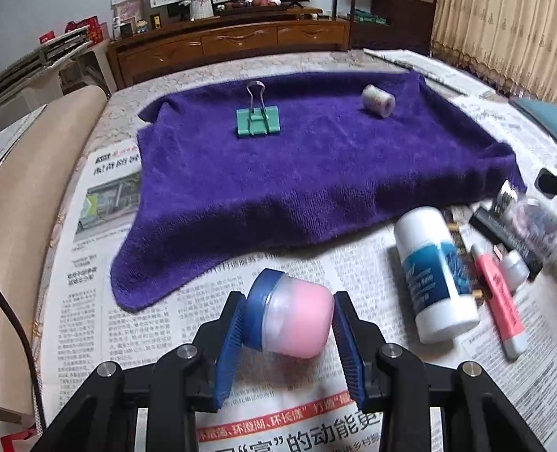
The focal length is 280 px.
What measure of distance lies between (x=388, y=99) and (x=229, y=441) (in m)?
0.332

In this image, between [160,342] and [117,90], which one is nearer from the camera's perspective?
[160,342]

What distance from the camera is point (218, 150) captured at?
9.62 inches

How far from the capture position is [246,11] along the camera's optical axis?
4.915ft

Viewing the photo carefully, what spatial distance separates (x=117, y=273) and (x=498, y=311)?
246 mm

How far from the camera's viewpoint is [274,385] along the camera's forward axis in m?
0.123

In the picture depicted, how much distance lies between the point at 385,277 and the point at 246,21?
211.0cm

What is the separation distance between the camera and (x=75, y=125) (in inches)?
11.03

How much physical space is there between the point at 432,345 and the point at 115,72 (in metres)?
2.196

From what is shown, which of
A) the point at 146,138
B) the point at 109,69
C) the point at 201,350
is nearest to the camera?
the point at 201,350

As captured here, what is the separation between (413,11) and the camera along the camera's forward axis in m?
1.769

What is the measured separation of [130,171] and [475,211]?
0.317 m

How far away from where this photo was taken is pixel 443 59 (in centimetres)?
203.3

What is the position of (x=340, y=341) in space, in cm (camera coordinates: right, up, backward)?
(2.3, -4.3, -9.5)

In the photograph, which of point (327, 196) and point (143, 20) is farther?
point (143, 20)

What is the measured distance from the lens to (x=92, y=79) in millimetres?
1393

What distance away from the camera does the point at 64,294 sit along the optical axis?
0.155 meters

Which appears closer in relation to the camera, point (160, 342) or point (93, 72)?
point (160, 342)

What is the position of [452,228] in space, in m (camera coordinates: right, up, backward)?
(0.126, -0.002, -0.172)

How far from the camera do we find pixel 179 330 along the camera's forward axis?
0.471 feet

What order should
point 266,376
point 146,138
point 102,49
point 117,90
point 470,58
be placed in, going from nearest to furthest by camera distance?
1. point 266,376
2. point 146,138
3. point 102,49
4. point 117,90
5. point 470,58

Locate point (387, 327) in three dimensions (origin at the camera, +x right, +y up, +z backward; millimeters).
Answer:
(62, -57, -140)

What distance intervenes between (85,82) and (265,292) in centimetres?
210.6
